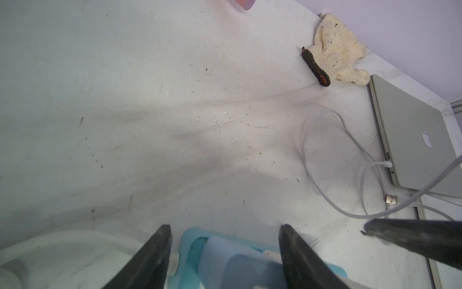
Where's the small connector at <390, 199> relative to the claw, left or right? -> right
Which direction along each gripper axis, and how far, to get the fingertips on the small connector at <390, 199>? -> 27.0 centimetres right / 11.1 centimetres down / 13.7 centimetres forward
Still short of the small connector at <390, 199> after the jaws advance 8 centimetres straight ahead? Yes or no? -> yes
